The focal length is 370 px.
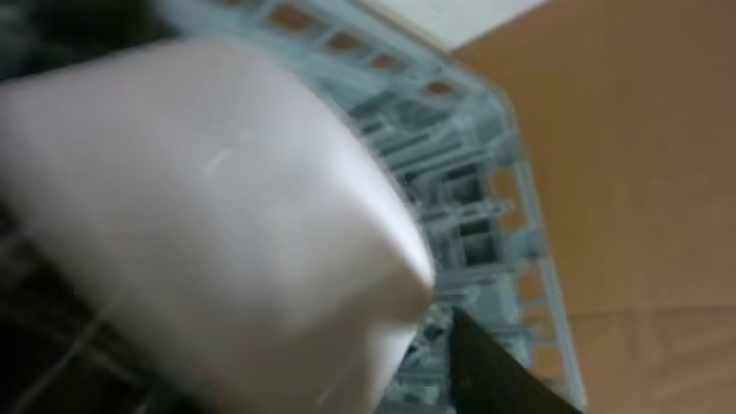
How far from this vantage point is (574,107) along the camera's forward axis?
1.515 ft

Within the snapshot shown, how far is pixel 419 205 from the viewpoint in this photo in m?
0.371

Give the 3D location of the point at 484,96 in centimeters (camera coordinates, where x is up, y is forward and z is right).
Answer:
(10.3, 35.1, 11.3)

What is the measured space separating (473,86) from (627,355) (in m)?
0.374

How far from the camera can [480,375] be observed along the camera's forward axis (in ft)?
0.221

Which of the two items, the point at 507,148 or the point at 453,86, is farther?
the point at 507,148

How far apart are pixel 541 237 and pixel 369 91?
0.690 feet

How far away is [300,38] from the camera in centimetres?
20.2

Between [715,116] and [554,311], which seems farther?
[715,116]

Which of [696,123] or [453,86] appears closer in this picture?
[453,86]

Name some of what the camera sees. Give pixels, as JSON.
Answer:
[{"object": "white bowl", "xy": [207, 207]}]

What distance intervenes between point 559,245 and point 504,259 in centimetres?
16.8

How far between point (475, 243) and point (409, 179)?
9.0 cm

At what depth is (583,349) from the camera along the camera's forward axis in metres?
0.463

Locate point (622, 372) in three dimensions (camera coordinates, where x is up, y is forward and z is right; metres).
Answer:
(-0.199, 0.442, 0.309)

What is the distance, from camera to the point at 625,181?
0.434 meters

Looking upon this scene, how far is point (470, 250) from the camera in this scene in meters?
0.368

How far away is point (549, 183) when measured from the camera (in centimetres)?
48.2
